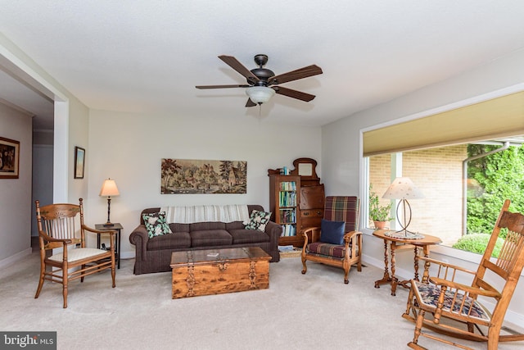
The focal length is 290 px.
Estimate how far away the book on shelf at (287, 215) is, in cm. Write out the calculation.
Edges: (279, 215), (296, 215)
True span ≈ 32.2 cm
Span in the image = 296 − 279 = 17 px
Depth = focal length × true span / span in the image = 290 × 32.2 / 17 = 549.3 cm
